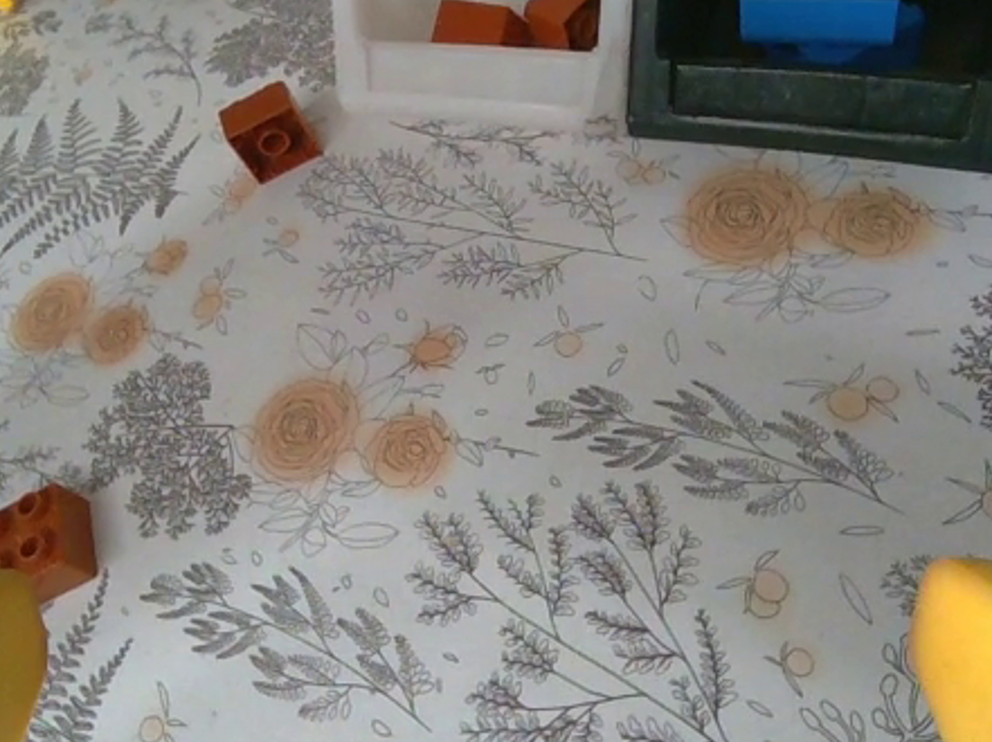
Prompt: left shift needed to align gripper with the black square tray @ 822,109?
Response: no

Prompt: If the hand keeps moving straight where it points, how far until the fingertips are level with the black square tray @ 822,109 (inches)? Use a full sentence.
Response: The fingertips would draw even with the black square tray @ 822,109 after a forward move of 8.1 in.

